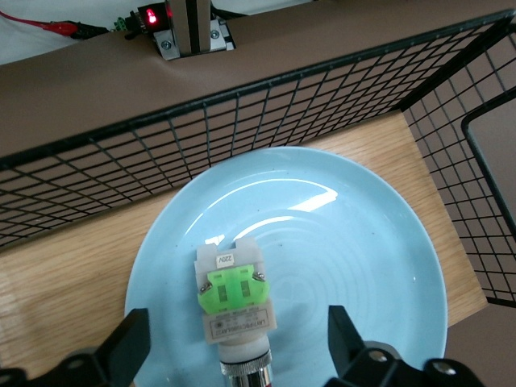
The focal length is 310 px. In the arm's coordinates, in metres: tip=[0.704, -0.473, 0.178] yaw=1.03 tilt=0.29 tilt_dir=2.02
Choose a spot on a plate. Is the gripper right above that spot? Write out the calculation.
Plate: pixel (341, 241)
Going straight down, the gripper lands at: (240, 315)
Error right in the image ≈ 0.070 m
Error up in the image ≈ 0.037 m
Image right, in the arm's axes = (cos(yaw), sin(yaw)) = (cos(1.03), sin(1.03)) = (0.515, 0.857)
Image up, in the arm's axes = (-sin(yaw), cos(yaw)) = (-0.857, 0.515)
Move = error right × image right + error up × image up = 0.070 × (0.515, 0.857) + 0.037 × (-0.857, 0.515) = (0.004, 0.079) m
New position = tip + move = (0.704, -0.473) + (0.004, 0.079) = (0.708, -0.394) m
Length of the move = √(0.004² + 0.079²) = 0.079 m
Lined up (within 0.02 m)? 0.079 ≥ 0.02, so no
